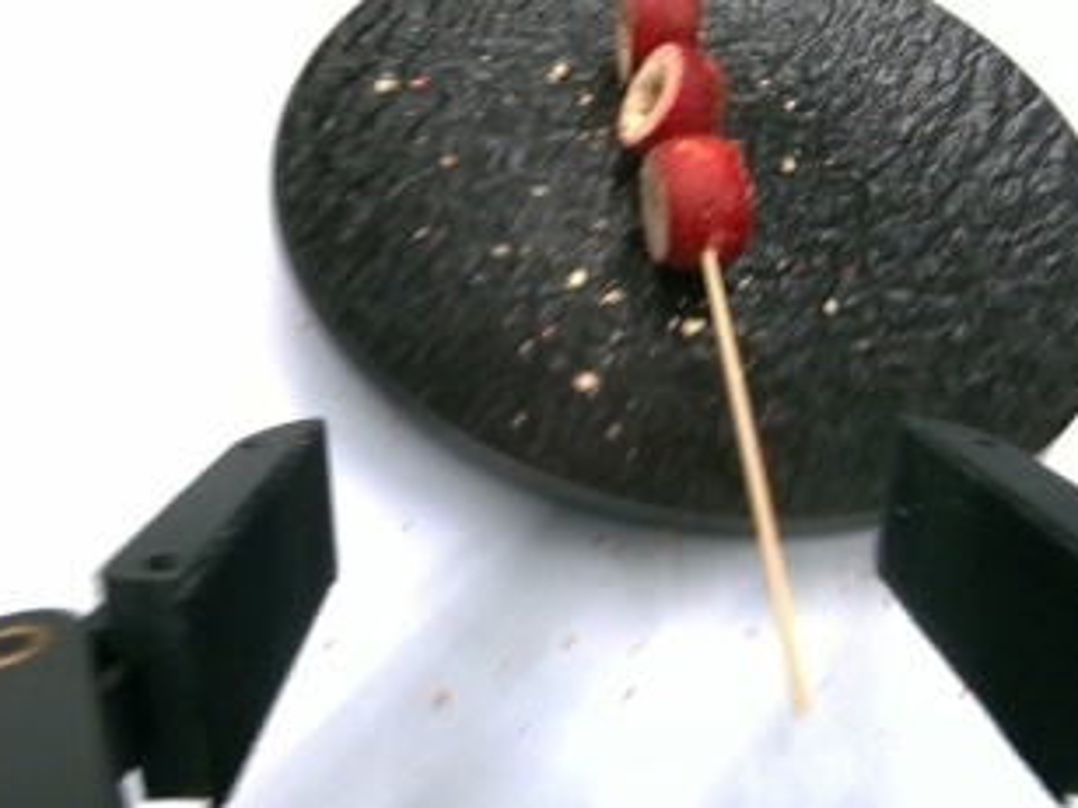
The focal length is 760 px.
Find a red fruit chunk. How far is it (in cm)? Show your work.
Location: (694, 183)
Endpoints: (698, 138), (698, 264)
Span in pixels = 264 - 138 = 126 px
Real span ~ 2.9 cm
Depth = focal length * real span / span in pixels = 760 * 2.9 / 126 = 17.5 cm
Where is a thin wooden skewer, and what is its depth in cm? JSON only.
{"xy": [757, 487], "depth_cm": 14.3}
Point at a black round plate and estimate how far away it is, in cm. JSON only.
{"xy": [929, 271], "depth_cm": 18.8}
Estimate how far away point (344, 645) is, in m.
0.147
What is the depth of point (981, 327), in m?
0.176
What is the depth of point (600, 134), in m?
0.210
